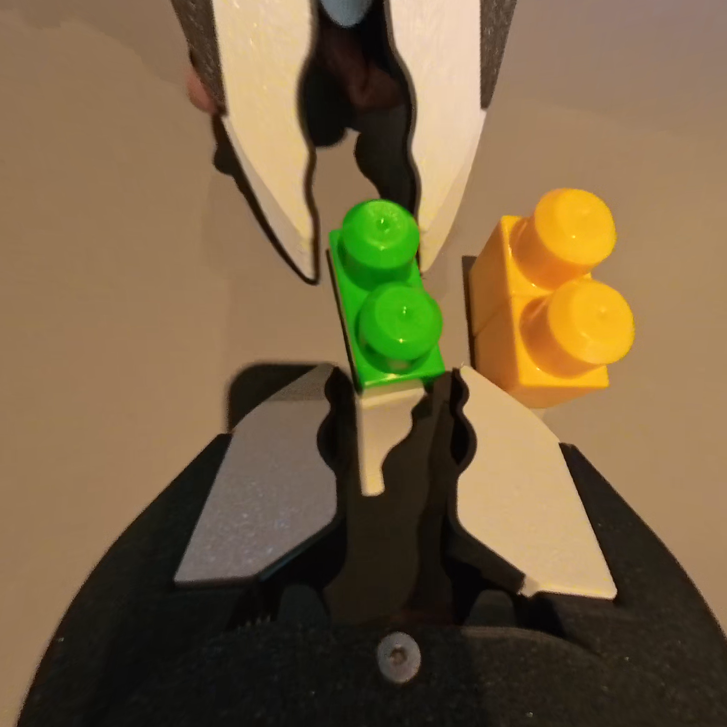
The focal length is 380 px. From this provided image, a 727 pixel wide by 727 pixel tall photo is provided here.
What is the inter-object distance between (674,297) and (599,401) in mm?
71

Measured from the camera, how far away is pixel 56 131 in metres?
0.177

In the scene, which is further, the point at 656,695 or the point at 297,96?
the point at 297,96

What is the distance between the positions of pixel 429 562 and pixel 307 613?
91mm

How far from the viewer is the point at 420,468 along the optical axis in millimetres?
143

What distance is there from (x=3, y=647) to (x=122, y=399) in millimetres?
81

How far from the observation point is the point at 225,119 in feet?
0.421

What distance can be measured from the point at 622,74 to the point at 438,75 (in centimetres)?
17.4

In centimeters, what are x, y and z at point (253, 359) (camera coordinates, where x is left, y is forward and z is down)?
(4.2, 15.2, 0.0)

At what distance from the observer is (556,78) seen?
21.2cm

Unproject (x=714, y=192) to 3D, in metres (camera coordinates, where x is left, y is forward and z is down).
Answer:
(-0.191, 0.197, -0.091)

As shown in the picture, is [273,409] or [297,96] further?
[297,96]

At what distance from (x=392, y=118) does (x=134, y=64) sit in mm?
118

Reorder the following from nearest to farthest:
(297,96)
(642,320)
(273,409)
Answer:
(273,409) < (297,96) < (642,320)

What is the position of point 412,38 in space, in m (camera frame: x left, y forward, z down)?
(-0.016, 0.119, -0.095)

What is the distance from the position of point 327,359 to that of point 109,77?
6.30 inches

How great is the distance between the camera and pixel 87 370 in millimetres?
147

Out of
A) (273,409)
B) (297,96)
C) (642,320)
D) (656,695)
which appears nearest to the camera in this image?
(656,695)

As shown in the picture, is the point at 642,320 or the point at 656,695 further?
the point at 642,320

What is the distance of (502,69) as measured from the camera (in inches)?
8.30

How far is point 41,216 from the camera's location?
165 millimetres

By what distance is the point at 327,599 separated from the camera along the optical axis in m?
0.127

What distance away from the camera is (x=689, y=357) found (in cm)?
16.5
